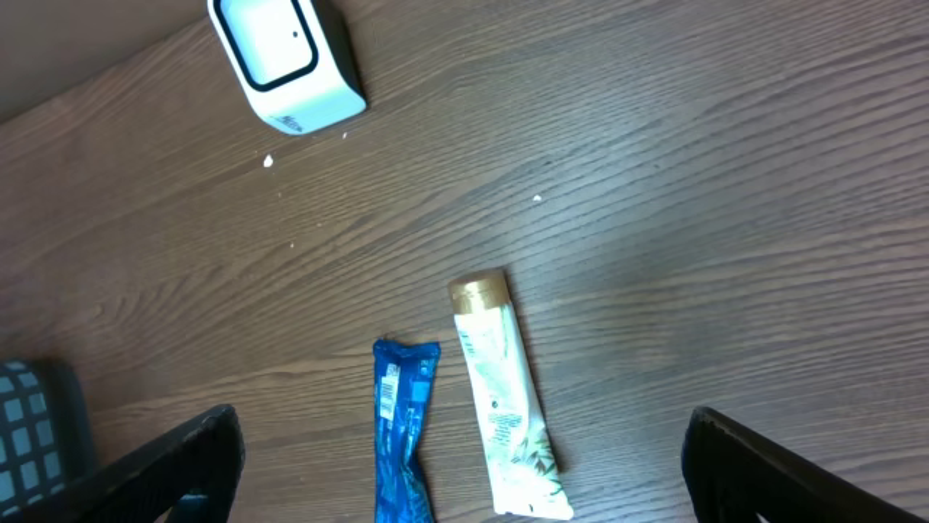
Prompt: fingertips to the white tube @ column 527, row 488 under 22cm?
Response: No.

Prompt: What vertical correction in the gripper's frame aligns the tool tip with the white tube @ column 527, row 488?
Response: 25.7cm down.

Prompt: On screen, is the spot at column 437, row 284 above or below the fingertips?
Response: Above.

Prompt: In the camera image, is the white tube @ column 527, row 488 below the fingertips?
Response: Yes.

